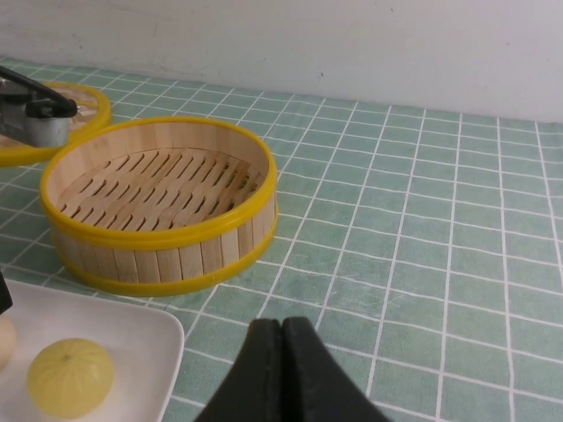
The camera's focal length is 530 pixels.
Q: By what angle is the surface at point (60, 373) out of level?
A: 19°.
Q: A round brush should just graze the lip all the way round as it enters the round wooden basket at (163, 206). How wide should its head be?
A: 22.7 centimetres.
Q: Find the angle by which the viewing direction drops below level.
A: 34°.
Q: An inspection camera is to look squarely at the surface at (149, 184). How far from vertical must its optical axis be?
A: 0°.
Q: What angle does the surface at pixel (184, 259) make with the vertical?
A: 2°.
